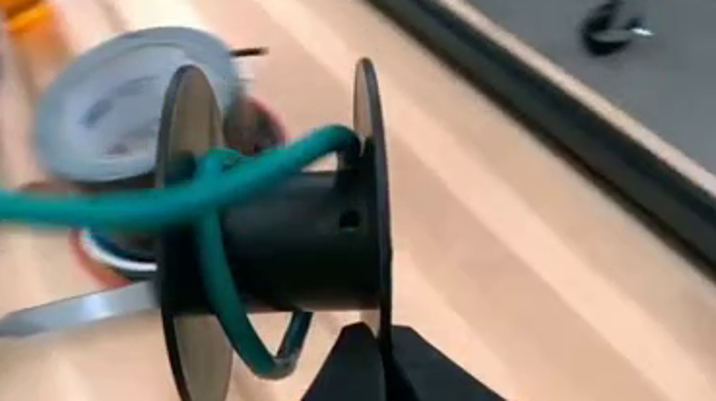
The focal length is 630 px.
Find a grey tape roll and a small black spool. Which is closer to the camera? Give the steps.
Grey tape roll: pixel (97, 111), depth ≈ 33.6 cm
Small black spool: pixel (309, 254), depth ≈ 11.7 cm
Compare the depths: 11.7 < 33.6
Answer: small black spool
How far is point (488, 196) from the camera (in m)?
0.318
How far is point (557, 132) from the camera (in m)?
0.317
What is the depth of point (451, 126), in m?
0.349
